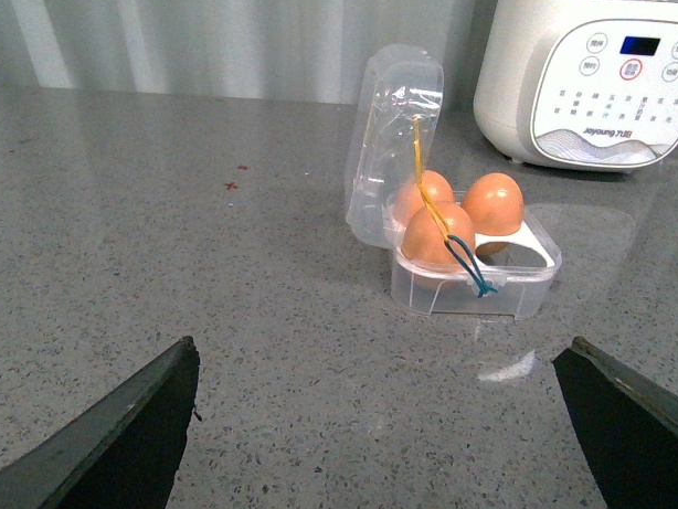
Where along the depth axis is the spot at (244, 22), counting from the camera, in inches? Round it. Number only.

25

the camera and the spot at (89, 288) more than 20 inches apart?

no

Work out how far the spot at (156, 66) is from the spot at (244, 22). Use inches. Round it. Number only.

6

How far back from the lens is the spot at (530, 69), in inches? Round it. Number only.

17

If I'm looking through this camera, how far away is the spot at (156, 66), in inches? Round it. Number only.

27

What's the distance between the spot at (161, 400) and the spot at (89, 288), in inches? Round it. Number only.

9

